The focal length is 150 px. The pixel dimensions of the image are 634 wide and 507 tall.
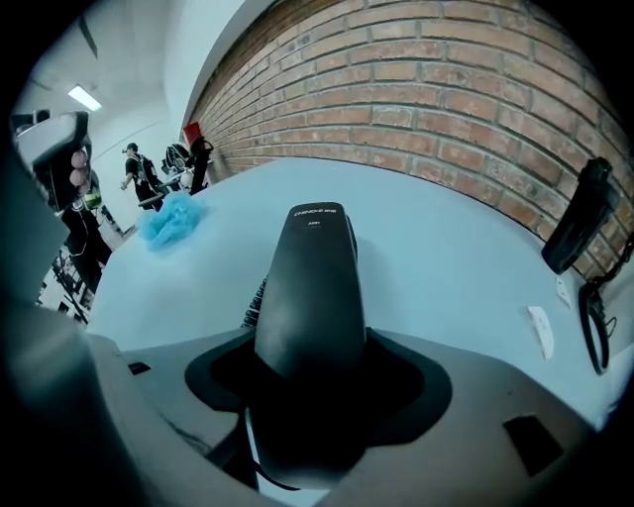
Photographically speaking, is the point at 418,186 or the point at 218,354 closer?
the point at 218,354

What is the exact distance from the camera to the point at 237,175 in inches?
19.04

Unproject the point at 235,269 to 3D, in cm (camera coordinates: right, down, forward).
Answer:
(-9.5, 2.2, 16.2)

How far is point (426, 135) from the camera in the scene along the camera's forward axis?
248mm

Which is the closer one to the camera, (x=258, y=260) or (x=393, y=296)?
(x=393, y=296)

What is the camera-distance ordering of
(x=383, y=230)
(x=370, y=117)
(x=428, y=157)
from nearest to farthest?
(x=383, y=230) < (x=428, y=157) < (x=370, y=117)

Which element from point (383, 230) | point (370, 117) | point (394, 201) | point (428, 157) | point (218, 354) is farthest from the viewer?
point (370, 117)

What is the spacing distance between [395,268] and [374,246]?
3.7 cm

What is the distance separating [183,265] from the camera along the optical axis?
0.176 metres

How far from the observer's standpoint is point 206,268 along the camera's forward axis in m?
0.167

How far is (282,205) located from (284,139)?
1.698 ft

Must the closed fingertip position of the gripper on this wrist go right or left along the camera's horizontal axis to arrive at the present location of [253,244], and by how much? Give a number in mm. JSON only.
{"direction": "left", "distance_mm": 77}

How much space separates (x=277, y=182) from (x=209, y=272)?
28.2cm

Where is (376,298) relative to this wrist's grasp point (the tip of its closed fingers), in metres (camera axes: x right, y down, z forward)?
(0.060, -0.011, 0.017)

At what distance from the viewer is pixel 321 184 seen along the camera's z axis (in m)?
0.313

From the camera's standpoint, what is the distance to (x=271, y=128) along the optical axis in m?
0.571

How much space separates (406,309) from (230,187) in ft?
1.620

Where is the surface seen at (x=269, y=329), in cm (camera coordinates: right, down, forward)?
(-2.8, 4.7, 8.2)

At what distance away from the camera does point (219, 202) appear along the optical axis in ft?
1.045

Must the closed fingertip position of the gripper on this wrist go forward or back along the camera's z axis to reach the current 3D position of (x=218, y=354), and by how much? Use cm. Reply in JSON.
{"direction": "back", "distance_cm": 4.3}

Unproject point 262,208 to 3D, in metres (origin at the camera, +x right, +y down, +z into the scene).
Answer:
(-0.100, -0.079, 0.261)

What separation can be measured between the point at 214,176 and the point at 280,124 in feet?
5.537

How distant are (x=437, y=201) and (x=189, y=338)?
418 mm

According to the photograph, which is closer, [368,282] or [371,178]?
[368,282]

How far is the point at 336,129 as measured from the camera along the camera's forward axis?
396 millimetres

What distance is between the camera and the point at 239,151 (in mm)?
899

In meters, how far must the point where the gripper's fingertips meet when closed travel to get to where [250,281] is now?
0.078
